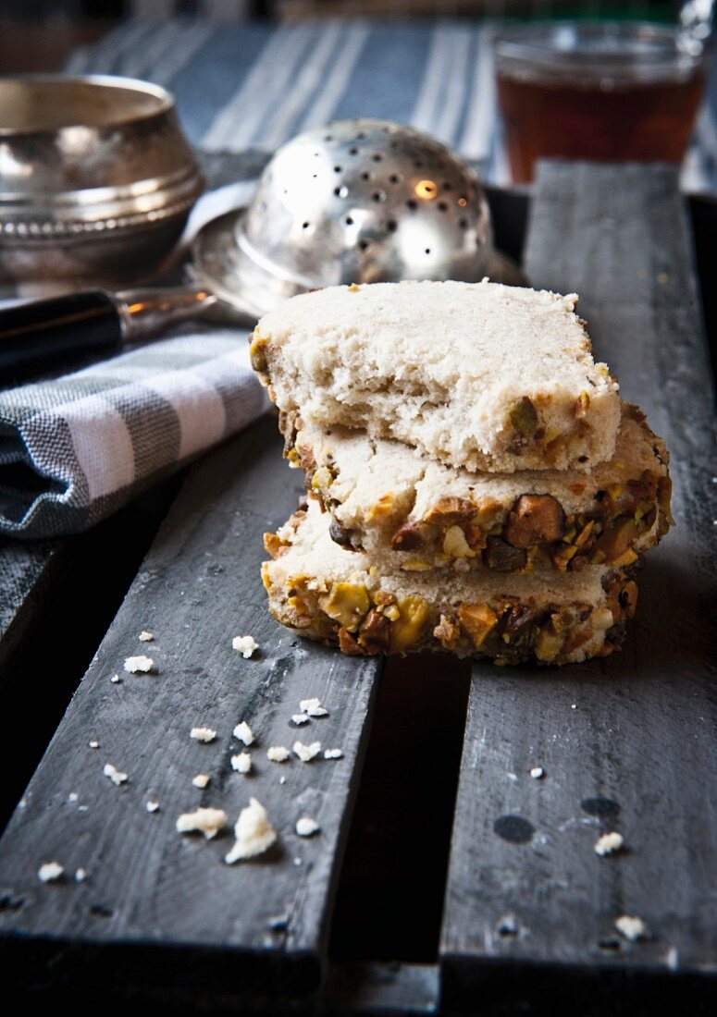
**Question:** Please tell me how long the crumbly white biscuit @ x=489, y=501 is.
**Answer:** It measures roughly 5.7 cm.

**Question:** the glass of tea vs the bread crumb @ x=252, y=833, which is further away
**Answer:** That would be the glass of tea.

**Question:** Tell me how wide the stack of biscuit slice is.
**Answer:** It measures about 6.6 cm.

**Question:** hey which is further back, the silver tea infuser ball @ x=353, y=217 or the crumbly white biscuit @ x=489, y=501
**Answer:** The silver tea infuser ball, it's more distant.

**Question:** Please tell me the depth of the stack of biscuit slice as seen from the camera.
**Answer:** Maybe 29.7 cm.

